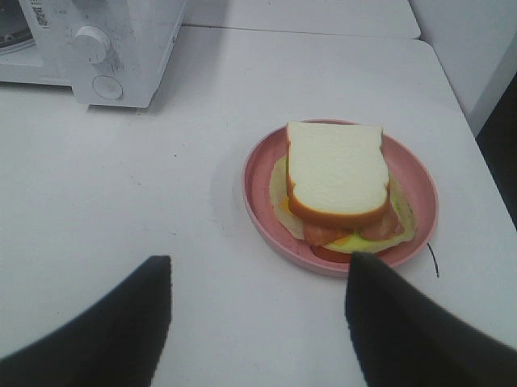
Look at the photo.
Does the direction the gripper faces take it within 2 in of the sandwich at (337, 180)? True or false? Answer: False.
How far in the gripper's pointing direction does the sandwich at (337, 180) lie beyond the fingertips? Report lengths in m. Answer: About 0.271 m along the axis.
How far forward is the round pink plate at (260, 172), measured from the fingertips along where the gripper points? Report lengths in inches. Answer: 12.7 in.
